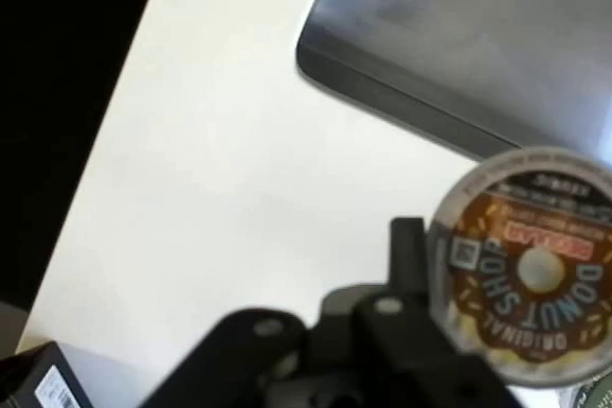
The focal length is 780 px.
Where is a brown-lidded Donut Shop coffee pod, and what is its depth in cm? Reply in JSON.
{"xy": [542, 235], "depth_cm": 16.0}
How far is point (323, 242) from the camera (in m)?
0.466
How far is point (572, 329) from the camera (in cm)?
15.9
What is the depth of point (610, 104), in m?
0.633
